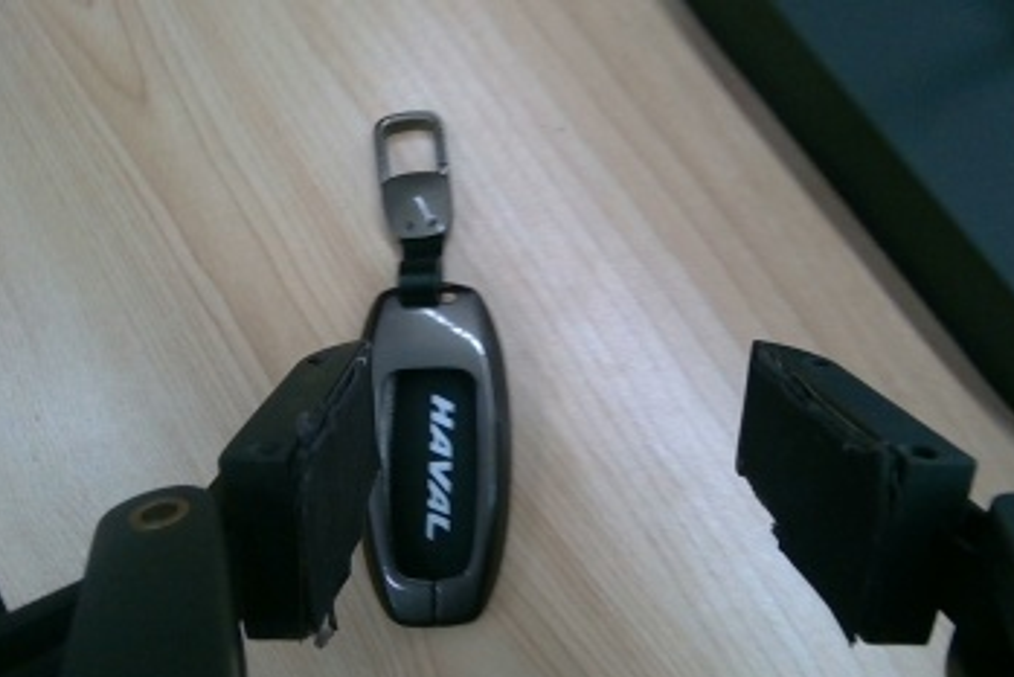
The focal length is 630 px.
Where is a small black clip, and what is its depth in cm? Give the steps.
Location: (416, 204)
Endpoints: (389, 211), (452, 204)
Apparent size = √((452 - 389)² + (211 - 204)²) = 63 px
Real size ≈ 1.9 cm
Distance = focal length · real size / apparent size = 630 · 1.9 / 63 = 19.0 cm
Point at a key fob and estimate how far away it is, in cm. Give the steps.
Location: (440, 501)
Endpoints: (438, 303), (438, 623)
Apparent size = 623 - 303 = 320 px
Real size ≈ 8.2 cm
Distance = focal length · real size / apparent size = 630 · 8.2 / 320 = 16.1 cm
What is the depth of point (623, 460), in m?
0.181
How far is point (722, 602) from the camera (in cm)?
17.5
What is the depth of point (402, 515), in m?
0.159
